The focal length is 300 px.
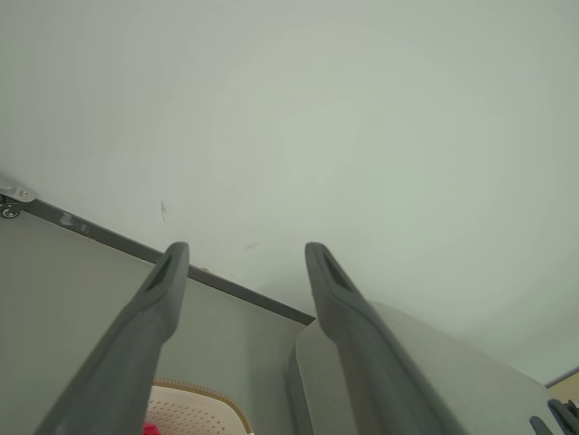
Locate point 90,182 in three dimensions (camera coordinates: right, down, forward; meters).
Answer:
(-0.493, -0.089, 0.665)

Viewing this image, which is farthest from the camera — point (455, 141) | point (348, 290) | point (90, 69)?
point (455, 141)

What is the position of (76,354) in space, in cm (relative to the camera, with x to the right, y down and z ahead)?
(-40.8, 26.5, 49.1)

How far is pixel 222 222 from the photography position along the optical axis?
796 millimetres

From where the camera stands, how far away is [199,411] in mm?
469

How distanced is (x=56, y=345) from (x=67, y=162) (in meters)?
0.415

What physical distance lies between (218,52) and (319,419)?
0.796 meters

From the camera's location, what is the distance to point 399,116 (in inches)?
29.08

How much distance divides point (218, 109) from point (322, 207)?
37.7 cm

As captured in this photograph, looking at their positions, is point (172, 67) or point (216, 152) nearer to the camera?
point (172, 67)

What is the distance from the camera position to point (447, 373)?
0.604 metres

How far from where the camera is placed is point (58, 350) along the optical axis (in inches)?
18.79

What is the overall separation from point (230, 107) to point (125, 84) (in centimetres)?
22.9

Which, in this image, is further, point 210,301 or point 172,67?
point 210,301

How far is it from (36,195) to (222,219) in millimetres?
472

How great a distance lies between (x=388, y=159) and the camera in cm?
79.2

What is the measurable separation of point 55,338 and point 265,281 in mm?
580

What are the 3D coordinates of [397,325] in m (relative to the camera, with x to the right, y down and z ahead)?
(0.233, 0.238, 0.650)

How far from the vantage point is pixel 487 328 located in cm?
127.4

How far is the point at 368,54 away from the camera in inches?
26.03

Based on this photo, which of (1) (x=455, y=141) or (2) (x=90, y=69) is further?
(1) (x=455, y=141)

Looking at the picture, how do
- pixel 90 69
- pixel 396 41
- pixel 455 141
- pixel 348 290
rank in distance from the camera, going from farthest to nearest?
pixel 455 141 → pixel 396 41 → pixel 90 69 → pixel 348 290

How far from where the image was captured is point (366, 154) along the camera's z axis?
774 millimetres
